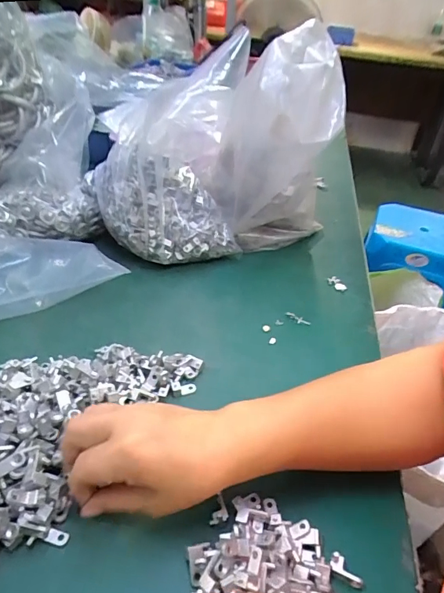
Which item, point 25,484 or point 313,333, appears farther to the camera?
point 313,333

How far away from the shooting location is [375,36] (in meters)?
1.35

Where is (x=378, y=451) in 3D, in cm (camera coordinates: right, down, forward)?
(11.2, 11.0, 30.0)

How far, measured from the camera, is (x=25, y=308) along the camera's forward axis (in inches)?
18.25

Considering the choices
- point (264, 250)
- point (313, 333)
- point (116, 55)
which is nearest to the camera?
point (313, 333)

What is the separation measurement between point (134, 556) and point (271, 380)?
20.4cm

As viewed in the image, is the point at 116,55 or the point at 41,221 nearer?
the point at 41,221

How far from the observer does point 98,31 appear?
1.54 m

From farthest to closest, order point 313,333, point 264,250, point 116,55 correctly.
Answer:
point 116,55 > point 264,250 > point 313,333

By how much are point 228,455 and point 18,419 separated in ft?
0.56

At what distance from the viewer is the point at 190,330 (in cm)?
47.3

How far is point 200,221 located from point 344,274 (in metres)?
0.21

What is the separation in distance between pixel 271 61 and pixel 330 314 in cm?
29.5

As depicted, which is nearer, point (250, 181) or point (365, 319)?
point (365, 319)

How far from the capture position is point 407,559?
0.970 ft

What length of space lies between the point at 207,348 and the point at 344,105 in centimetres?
33.3

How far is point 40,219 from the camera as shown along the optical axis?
556 millimetres

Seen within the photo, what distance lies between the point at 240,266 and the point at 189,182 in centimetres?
13.9

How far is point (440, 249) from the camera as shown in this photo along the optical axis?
1129 millimetres

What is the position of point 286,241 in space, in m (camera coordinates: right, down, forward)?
(0.096, -0.082, 0.628)

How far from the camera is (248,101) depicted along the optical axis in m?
0.50

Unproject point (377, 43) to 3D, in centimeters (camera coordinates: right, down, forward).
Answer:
(50.3, -81.9, 136.6)

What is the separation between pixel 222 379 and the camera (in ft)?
1.42
